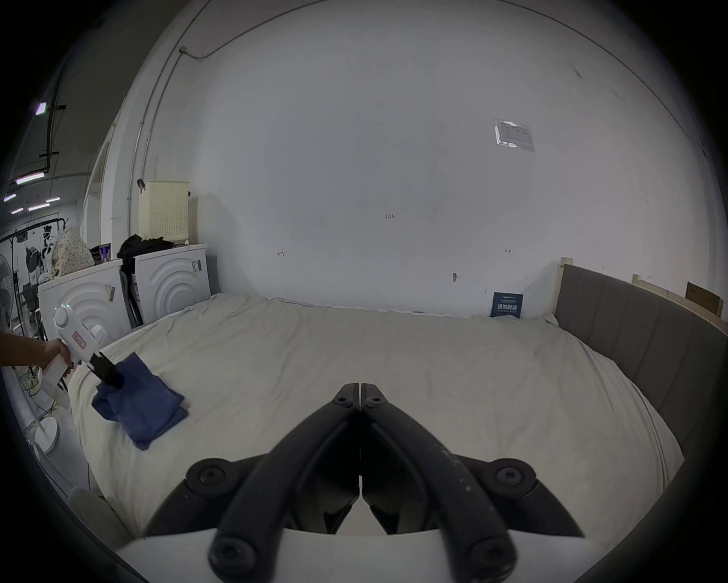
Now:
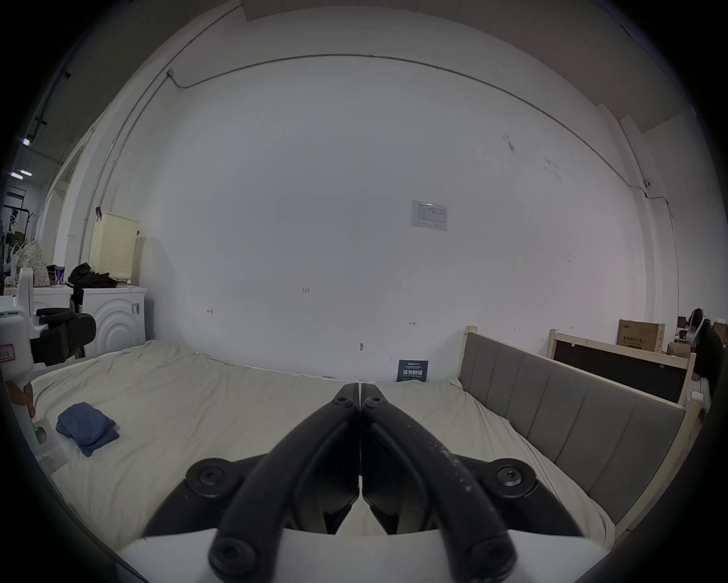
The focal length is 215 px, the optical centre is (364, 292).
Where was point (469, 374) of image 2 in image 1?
[567, 311]
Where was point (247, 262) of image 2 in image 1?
[319, 193]
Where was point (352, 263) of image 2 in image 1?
[440, 184]
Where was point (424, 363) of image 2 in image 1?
[519, 297]
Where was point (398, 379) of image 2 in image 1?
[492, 314]
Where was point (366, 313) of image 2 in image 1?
[459, 239]
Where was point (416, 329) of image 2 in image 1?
[512, 258]
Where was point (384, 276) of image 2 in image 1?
[476, 198]
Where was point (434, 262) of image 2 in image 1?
[526, 184]
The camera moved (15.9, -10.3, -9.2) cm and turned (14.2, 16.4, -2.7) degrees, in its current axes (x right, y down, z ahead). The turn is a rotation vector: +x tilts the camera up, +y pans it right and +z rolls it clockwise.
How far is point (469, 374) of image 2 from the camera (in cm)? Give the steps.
Same point in image 1: (567, 311)
Lens distortion: too large to triangulate
Depth by eye ≈ 96.9 cm
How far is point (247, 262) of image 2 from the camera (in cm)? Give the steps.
Same point in image 1: (319, 193)
Lens distortion: too large to triangulate
Depth by eye ≈ 114.2 cm
